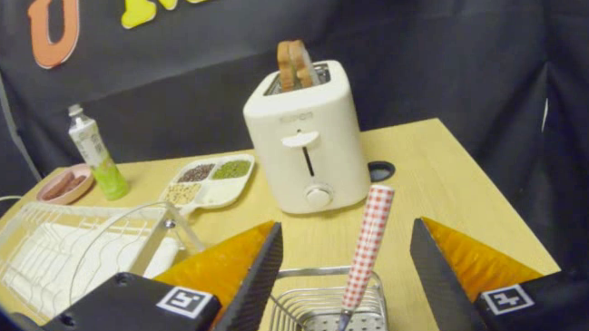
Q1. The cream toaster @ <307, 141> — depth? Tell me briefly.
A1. I'd estimate 11.2 in.

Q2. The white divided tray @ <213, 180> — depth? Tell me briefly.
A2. I'd estimate 18.7 in.

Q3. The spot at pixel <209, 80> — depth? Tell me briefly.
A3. I'd estimate 24.1 in.

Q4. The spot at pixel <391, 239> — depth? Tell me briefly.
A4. I'd estimate 11.2 in.

